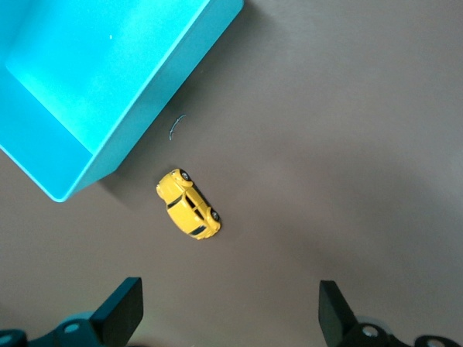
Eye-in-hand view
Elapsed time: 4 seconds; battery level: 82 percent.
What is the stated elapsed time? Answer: The stated elapsed time is 4 seconds.
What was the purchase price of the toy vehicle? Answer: The photo cannot tell this.
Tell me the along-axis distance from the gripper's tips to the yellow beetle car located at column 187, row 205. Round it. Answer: about 9 in
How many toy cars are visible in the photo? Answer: One toy car.
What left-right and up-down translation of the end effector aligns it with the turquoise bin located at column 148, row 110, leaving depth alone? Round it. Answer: left: 4 in and up: 5 in
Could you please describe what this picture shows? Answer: The picture shows a small yellow toy car on a plain grey-brown surface, with part of a turquoise bin at the upper left and two dark gripper fingers at the lower edge.
